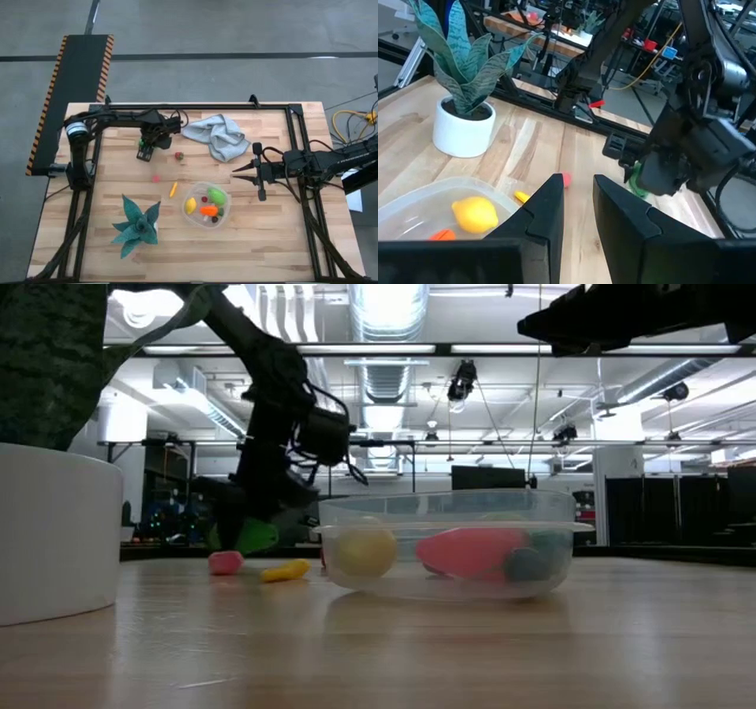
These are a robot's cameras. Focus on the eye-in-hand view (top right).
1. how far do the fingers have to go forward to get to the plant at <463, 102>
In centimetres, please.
30.8
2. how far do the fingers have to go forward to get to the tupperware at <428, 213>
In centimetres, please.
16.0
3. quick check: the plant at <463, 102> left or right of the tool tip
left
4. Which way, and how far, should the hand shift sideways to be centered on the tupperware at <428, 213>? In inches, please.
left: 6.6
